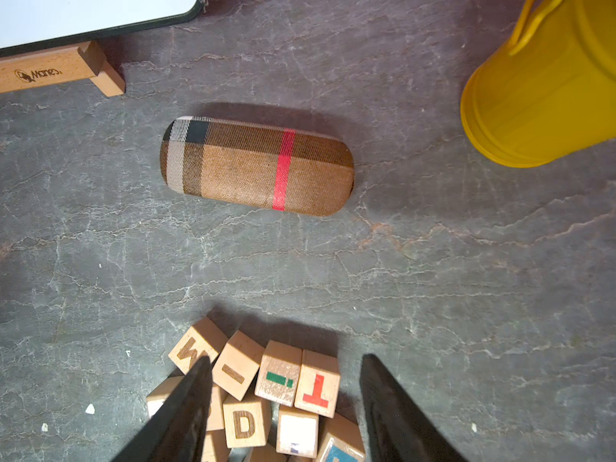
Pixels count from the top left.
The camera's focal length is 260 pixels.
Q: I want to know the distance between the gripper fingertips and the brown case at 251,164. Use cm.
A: 14.4
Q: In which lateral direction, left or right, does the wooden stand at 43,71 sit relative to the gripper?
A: left
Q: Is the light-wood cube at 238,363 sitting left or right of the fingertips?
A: left
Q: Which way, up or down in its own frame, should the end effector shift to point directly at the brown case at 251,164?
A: up
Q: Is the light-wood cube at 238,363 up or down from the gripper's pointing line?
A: down
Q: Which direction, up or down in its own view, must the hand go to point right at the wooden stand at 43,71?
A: up
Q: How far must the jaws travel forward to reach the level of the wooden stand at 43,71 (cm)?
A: 17.3
